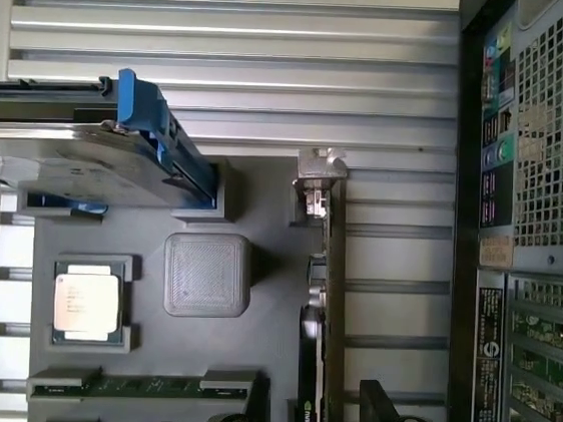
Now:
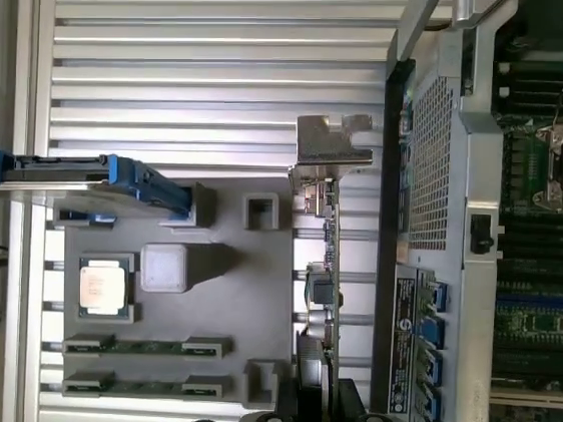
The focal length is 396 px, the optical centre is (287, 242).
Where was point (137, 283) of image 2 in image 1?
[137, 296]
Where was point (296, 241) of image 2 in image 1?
[348, 240]
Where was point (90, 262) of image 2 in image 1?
[70, 267]
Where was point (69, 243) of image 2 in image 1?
[41, 240]
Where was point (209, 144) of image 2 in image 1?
[232, 113]
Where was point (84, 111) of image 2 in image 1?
[63, 68]
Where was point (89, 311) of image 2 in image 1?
[67, 335]
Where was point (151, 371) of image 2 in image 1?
[153, 417]
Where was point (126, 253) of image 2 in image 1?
[122, 255]
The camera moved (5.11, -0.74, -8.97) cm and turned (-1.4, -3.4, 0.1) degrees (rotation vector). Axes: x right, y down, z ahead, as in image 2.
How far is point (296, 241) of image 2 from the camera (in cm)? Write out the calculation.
In image 1: (348, 240)
Lens distortion: small
With the camera's turn undone = (348, 240) rotated by (1.4, 3.4, -0.1) degrees = (372, 230)
Parallax in x = 372 − 296 = 76 px
Pixels from centre = 372 − 287 = 85 px
Depth = (focal length × move right − pixels from centre × move ahead) ÷ parallax = (396 × 5.11 − 85 × (-8.97)) ÷ 76 = (2023.56 − (-762.45)) ÷ 76 = 2786.01 ÷ 76 = 36.7 cm
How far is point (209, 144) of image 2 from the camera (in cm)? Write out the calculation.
In image 1: (232, 113)
Lens distortion: small
With the camera's turn undone = (232, 113) rotated by (1.4, 3.4, -0.1) degrees = (255, 103)
Parallax in x = 255 − 209 = 46 px
Pixels from centre = 255 − 287 = -32 px
Depth = (focal length × move right − pixels from centre × move ahead) ÷ parallax = (396 × 5.11 − (-32) × (-8.97)) ÷ 46 = (2023.56 − 287.04) ÷ 46 = 1736.52 ÷ 46 = 37.8 cm
